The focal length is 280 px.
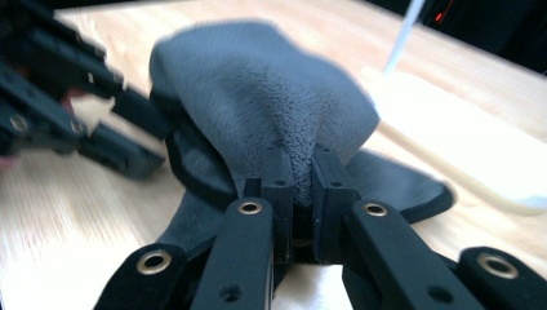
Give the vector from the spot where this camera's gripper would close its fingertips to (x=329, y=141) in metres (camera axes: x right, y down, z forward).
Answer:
(0.018, -0.013, 0.020)

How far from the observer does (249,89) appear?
0.129m

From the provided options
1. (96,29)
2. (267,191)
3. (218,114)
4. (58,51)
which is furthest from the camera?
(96,29)

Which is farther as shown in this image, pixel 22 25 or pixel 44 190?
pixel 44 190

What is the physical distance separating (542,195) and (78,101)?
373 millimetres

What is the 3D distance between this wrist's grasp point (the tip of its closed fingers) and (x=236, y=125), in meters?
0.036

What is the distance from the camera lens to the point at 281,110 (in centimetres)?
11.5

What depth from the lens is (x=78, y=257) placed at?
15.4 centimetres

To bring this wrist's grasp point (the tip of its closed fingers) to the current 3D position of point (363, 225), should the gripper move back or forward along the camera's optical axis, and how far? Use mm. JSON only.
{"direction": "back", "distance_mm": 47}

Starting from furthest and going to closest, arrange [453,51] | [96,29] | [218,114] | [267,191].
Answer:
[453,51] > [96,29] > [218,114] > [267,191]

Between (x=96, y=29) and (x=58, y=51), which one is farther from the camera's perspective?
(x=96, y=29)

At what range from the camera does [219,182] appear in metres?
0.172

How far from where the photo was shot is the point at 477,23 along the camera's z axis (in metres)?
1.432

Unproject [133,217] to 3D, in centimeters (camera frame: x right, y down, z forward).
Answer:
(-8.8, 3.9, 17.5)

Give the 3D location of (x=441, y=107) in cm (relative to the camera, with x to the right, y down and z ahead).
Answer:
(17.7, -4.9, 29.2)

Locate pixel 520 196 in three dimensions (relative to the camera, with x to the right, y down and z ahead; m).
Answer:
(0.177, 0.030, 0.199)

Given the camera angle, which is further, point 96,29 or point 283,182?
point 96,29

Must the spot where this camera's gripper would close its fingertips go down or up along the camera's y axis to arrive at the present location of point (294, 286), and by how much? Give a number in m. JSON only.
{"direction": "down", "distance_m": 0.066}

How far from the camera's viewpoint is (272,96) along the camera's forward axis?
12.1 centimetres

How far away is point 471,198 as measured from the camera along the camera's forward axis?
21.7cm

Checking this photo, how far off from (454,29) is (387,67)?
71.47 inches

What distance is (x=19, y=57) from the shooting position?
15.3 cm

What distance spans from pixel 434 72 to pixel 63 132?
0.407 meters

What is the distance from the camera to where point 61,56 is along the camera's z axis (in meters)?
0.160

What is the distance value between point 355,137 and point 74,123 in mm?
145

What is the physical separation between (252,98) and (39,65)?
0.131 metres

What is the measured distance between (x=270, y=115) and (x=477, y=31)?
177.5cm
